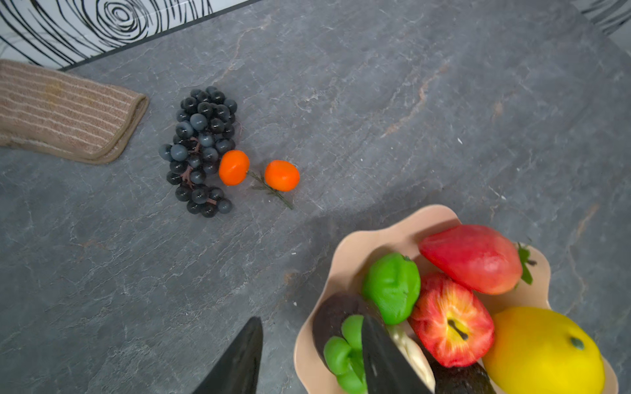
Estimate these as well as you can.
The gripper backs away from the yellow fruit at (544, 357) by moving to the left.
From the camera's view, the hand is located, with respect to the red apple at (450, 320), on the left.
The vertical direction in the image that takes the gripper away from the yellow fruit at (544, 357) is up.
